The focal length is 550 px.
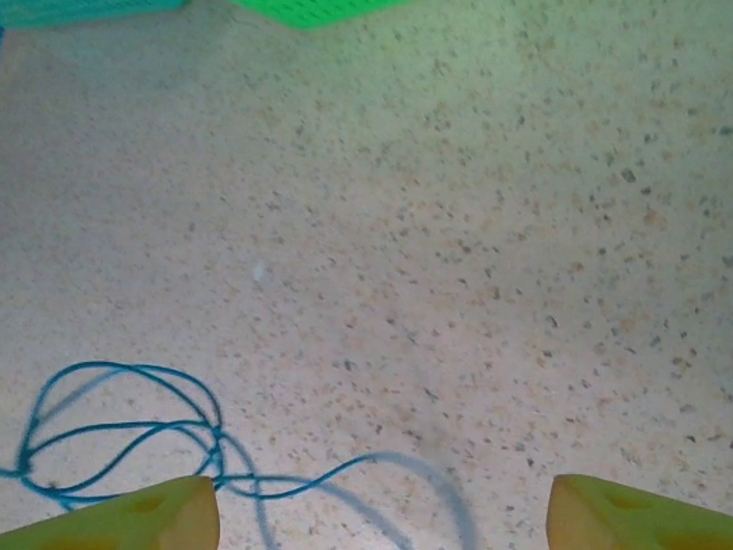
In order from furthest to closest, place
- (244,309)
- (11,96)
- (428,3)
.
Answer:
1. (11,96)
2. (244,309)
3. (428,3)

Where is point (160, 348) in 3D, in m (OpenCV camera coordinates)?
(-0.113, 0.041, 0.300)

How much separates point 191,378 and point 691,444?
223mm

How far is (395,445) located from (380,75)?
6.18 inches

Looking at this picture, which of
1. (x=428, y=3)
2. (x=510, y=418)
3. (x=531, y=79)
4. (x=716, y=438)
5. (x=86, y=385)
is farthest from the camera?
(x=86, y=385)

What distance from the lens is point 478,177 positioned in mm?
205

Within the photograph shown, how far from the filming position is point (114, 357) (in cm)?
32.6

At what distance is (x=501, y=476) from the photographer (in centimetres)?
17.7

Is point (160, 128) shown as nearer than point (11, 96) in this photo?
Yes

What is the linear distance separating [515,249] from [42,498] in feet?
1.100

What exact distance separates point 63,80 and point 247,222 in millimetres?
279

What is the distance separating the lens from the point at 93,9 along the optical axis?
0.386m

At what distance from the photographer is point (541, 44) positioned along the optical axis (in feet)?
0.659

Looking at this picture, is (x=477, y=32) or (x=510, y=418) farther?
(x=477, y=32)

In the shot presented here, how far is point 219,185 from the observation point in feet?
0.974

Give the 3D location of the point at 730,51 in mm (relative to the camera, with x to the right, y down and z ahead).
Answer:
(108, -66, 163)

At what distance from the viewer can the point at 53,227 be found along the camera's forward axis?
1.332ft

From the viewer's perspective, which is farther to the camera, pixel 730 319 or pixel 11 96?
pixel 11 96

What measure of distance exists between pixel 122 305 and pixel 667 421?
294 millimetres

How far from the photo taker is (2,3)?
40.3 cm

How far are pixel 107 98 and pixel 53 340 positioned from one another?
0.173 m

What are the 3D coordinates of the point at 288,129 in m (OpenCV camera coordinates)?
(-0.038, -0.071, 0.273)

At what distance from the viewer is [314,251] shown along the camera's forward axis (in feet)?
0.810
